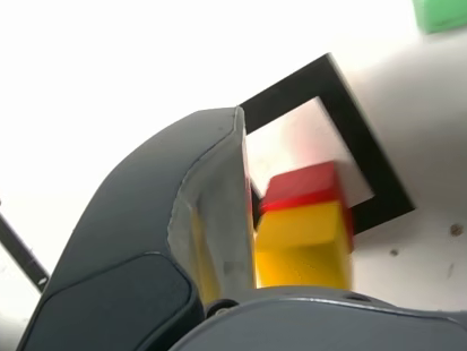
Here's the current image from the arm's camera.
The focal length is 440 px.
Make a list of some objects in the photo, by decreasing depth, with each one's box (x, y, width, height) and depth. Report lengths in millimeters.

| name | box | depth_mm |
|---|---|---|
| red block | [260, 161, 93, 89] | 239 |
| yellow block | [254, 202, 98, 88] | 199 |

